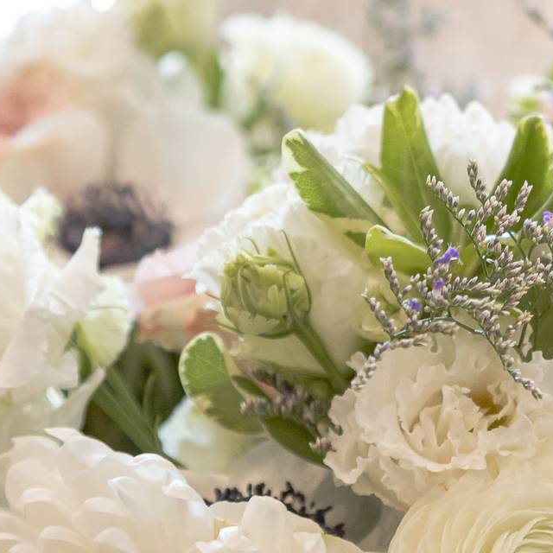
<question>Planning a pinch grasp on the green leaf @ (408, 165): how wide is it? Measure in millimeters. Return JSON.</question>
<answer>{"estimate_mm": 15}</answer>
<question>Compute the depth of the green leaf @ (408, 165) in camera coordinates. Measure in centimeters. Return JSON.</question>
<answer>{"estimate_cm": 30.4}</answer>
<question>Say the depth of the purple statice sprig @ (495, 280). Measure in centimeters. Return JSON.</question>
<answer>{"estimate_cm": 27.8}</answer>
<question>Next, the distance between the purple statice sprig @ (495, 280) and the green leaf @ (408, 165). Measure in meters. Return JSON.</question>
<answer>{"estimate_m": 0.040}</answer>
